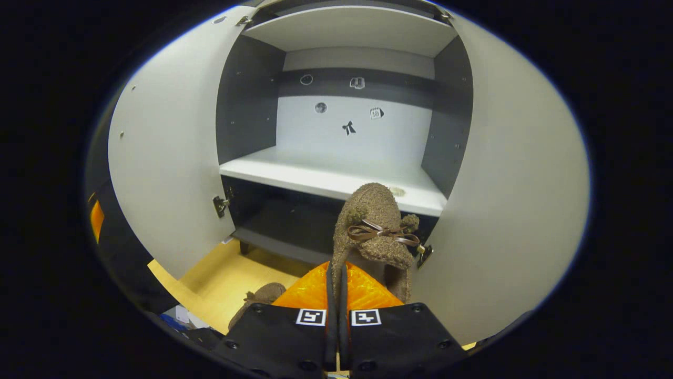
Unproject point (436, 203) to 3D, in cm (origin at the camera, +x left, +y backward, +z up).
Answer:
(-16.7, -24.7, -2.0)

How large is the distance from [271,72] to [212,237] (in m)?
0.558

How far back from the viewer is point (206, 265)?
0.350 m

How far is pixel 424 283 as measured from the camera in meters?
0.214

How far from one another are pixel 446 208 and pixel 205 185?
45.7 cm

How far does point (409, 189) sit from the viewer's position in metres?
0.300

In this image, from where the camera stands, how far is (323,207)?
1.741ft

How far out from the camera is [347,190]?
271mm

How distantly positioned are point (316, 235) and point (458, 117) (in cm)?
43.5

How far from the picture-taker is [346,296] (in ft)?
0.280

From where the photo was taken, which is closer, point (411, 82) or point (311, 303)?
point (311, 303)

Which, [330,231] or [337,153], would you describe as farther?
[337,153]

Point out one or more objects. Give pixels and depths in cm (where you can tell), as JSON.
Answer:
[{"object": "dark bottom shelf", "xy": [284, 231], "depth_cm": 40.7}, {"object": "fuzzy brown shoe", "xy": [374, 221]}]

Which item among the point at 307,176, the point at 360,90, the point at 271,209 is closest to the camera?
the point at 307,176

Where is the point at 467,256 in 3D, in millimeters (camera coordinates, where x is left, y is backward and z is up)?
(-150, -139, -82)

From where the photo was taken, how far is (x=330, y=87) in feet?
1.371

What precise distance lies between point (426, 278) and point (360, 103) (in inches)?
19.98

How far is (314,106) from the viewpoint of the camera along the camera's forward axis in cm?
45.7
